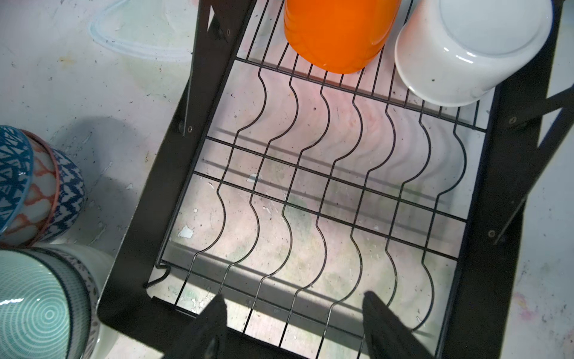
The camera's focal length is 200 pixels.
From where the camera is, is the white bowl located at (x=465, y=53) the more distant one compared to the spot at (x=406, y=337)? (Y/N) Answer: Y
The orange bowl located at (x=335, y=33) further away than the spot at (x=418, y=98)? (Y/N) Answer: N
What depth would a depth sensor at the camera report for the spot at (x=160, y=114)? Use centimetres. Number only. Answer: 25.3
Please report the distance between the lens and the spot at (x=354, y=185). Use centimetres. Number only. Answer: 21.5
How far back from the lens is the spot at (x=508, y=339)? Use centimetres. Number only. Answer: 20.3
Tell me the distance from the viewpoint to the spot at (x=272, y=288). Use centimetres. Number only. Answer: 21.4
